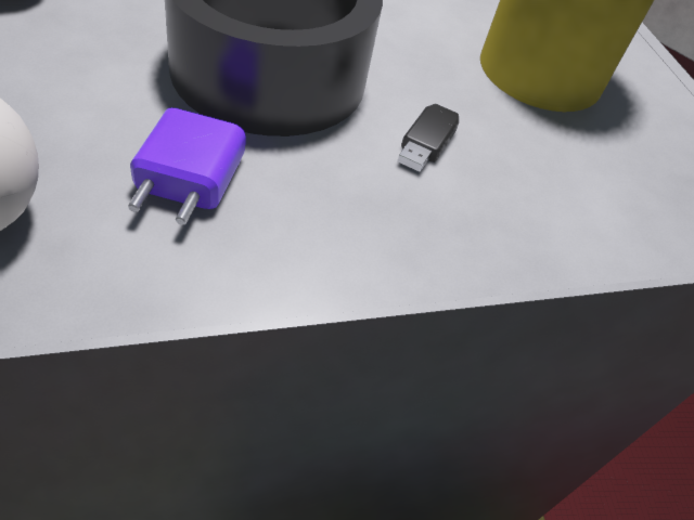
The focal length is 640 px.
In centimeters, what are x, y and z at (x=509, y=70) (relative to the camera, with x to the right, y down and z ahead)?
(8.7, -10.1, 34.2)

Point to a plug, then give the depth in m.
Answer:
(428, 137), 0.303 m

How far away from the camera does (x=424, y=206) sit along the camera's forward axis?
28.5cm

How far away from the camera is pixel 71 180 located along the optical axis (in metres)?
0.263

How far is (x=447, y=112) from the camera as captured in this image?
1.044 ft

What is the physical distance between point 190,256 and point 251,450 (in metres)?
0.118

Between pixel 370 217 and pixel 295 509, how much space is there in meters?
0.225

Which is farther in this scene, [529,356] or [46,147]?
[529,356]

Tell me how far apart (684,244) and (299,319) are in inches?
7.31

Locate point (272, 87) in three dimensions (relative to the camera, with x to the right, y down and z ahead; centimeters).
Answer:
(-3.2, -7.5, 27.8)

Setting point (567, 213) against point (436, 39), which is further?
point (436, 39)

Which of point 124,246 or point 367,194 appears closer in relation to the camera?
point 124,246

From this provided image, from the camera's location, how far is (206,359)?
9.41 inches

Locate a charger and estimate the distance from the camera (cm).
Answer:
(187, 161), 25.3 cm

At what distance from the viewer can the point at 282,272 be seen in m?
0.250

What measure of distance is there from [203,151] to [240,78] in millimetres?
40

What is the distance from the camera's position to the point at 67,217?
251 mm

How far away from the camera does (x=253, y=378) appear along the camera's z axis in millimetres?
259

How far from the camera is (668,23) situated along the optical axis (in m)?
1.968
